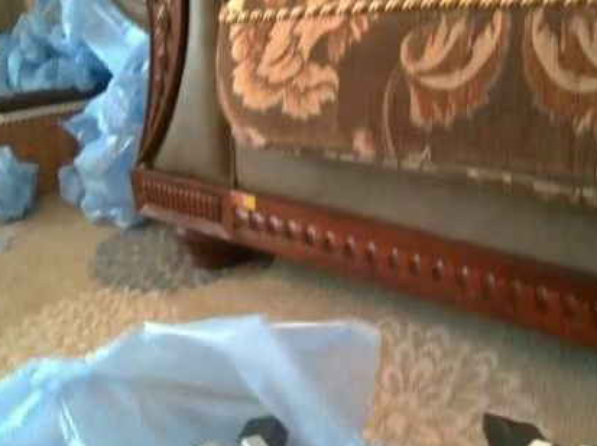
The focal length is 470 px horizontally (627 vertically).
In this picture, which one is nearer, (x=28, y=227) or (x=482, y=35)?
(x=482, y=35)

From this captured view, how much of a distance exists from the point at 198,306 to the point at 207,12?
0.40m

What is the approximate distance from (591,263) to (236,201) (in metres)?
0.61

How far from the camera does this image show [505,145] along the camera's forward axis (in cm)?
55.8

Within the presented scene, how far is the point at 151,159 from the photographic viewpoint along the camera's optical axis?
1025 mm

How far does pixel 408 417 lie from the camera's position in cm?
67.3

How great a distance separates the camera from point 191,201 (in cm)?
98.0

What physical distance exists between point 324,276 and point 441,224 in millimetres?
330

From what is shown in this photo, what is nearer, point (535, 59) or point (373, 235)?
point (535, 59)

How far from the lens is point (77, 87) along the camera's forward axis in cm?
144.5

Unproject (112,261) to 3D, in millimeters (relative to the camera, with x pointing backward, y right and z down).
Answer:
(-1109, -413, 68)

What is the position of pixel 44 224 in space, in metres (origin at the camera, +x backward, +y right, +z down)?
(-1.268, -0.633, 0.007)

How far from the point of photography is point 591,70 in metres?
0.50

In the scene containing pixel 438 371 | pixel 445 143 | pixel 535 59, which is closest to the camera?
pixel 535 59

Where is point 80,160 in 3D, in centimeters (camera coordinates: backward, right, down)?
(-121.4, -51.9, -10.9)

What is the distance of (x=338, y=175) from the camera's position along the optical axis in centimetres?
79.9

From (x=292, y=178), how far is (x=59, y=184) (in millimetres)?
876

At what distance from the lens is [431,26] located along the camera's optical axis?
0.59 m

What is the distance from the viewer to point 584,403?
2.168 ft

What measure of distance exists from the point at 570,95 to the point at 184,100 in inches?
26.25

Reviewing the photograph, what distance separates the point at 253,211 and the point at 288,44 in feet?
0.92

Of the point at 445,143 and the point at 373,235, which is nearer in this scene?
the point at 445,143

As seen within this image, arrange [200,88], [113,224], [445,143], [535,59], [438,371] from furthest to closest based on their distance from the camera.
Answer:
[113,224] > [200,88] > [438,371] > [445,143] > [535,59]
